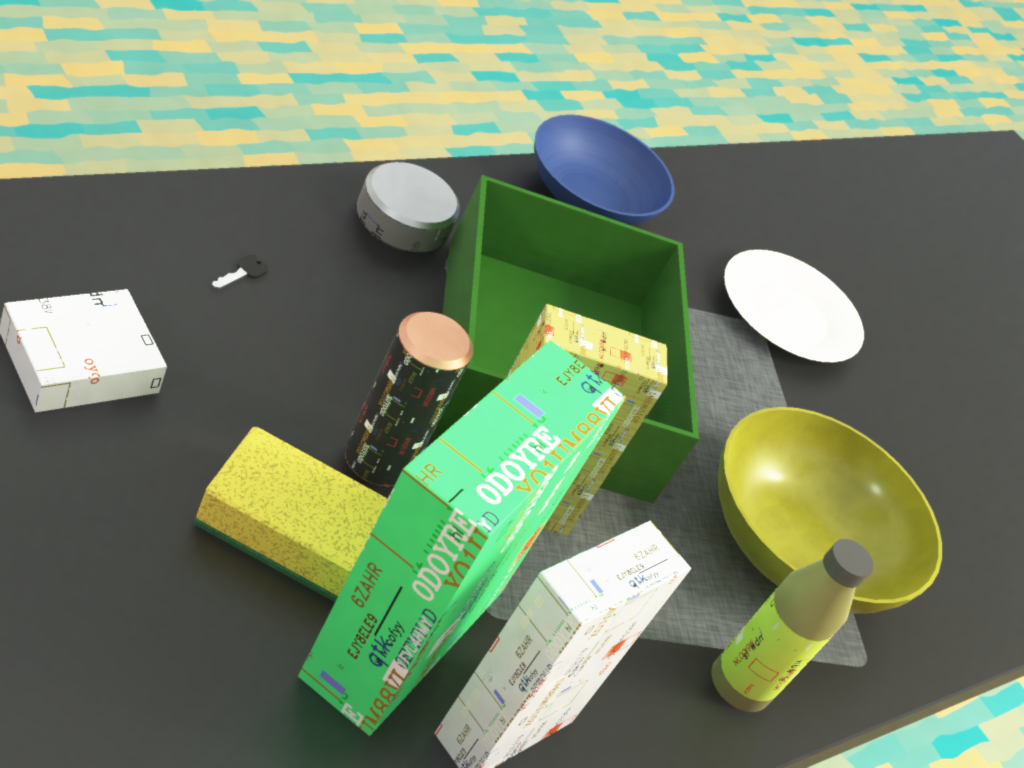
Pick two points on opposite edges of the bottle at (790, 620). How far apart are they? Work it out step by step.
True size ≈ 4.7 cm
Edge pixels: (767, 599), (821, 647)
Size in the image = √((821 − 767)² + (647 − 599)²) = 72 px
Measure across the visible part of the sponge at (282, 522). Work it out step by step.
True size ≈ 7.8 cm
Edge pixels: (261, 561), (317, 460)
Size in the image = √((317 − 261)² + (561 − 460)²) = 115 px
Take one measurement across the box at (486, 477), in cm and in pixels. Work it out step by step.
True size ≈ 26.2 cm
Edge pixels: (338, 709), (566, 352)
Size in the image = √((566 − 338)² + (709 − 352)²) = 424 px
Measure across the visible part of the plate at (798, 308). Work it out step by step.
True size ≈ 14.7 cm
Edge pixels: (729, 262), (858, 348)
Size in the image = √((858 − 729)² + (348 − 262)²) = 155 px
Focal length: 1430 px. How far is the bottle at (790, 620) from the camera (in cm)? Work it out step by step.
Distance from the camera = focal length × true size ÷ size in the image = 1430 × 4.7 ÷ 72 = 93.3 cm
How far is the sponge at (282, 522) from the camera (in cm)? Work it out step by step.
Distance from the camera = focal length × true size ÷ size in the image = 1430 × 7.8 ÷ 115 = 97.0 cm
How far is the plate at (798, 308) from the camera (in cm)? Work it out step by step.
Distance from the camera = focal length × true size ÷ size in the image = 1430 × 14.7 ÷ 155 = 135.6 cm
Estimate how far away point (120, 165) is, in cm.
239.8
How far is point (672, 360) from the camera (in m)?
1.170
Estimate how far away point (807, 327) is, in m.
1.370
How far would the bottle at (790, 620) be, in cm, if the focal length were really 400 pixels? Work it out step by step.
Distance from the camera = focal length × true size ÷ size in the image = 400 × 4.7 ÷ 72 = 26.1 cm
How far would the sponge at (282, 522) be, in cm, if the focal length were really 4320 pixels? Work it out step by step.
Distance from the camera = focal length × true size ÷ size in the image = 4320 × 7.8 ÷ 115 = 293.0 cm
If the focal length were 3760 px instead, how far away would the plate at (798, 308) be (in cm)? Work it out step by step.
Distance from the camera = focal length × true size ÷ size in the image = 3760 × 14.7 ÷ 155 = 356.6 cm
